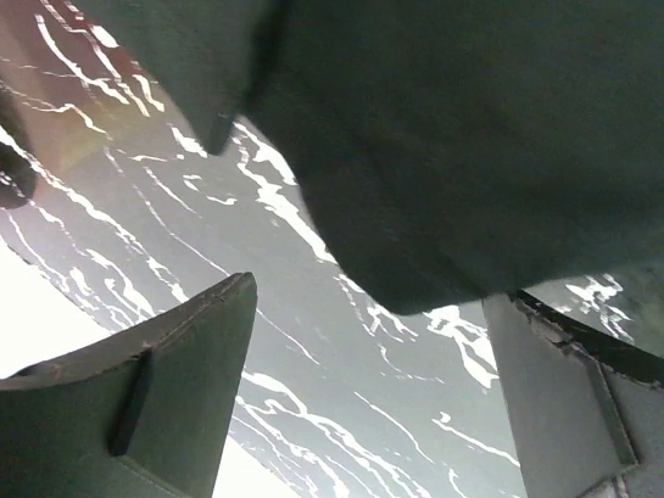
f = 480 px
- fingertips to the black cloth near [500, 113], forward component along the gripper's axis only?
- 15mm
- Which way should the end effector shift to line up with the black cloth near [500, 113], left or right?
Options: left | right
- right
